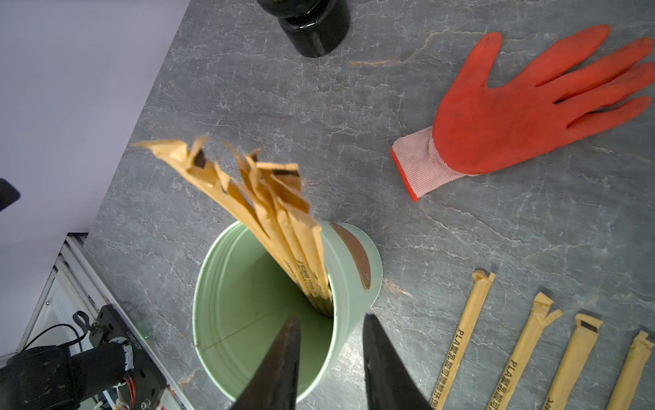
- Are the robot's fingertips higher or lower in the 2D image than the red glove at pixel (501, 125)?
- The robot's fingertips are lower in the 2D image.
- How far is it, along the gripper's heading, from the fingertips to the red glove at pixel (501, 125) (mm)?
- 173 millimeters from the fingertips.
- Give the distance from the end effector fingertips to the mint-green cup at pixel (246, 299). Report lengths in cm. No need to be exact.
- 12 centimeters from the fingertips.
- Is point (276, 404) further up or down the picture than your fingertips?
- Point (276, 404) is further down in the picture.
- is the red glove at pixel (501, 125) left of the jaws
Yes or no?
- No
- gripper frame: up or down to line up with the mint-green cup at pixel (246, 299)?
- It's down.
